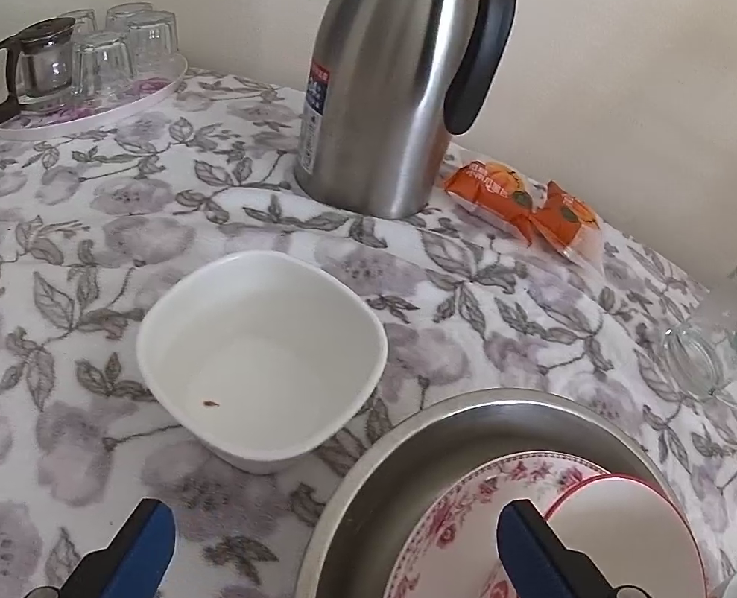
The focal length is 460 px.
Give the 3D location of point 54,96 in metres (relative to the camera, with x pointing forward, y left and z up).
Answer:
(0.410, 0.356, 0.262)

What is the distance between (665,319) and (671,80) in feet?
0.904

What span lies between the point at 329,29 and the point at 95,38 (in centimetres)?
28.6

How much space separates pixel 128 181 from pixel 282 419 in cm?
26.4

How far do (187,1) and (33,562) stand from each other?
0.642m

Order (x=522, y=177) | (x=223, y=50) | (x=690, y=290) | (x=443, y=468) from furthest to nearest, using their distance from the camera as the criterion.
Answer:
(x=223, y=50)
(x=690, y=290)
(x=522, y=177)
(x=443, y=468)

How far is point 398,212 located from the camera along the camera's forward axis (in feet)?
1.254

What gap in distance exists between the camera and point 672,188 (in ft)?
1.560

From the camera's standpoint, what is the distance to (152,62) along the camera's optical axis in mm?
448

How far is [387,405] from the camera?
268mm

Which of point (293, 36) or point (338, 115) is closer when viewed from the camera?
point (338, 115)

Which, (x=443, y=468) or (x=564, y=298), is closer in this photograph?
(x=443, y=468)

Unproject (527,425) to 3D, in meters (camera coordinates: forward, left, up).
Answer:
(0.217, -0.082, -0.061)

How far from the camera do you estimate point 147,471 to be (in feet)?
0.680

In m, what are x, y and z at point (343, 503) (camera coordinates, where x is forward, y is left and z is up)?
(0.164, 0.009, -0.079)

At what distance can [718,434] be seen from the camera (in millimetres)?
325

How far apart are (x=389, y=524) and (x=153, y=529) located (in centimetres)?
11.3

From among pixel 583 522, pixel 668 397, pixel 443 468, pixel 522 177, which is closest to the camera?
pixel 583 522

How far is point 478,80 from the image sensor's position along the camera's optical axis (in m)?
0.253

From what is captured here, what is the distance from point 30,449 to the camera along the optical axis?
194 millimetres

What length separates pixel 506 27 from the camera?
230 mm

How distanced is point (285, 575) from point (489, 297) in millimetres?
243

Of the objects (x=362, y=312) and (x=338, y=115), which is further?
(x=338, y=115)
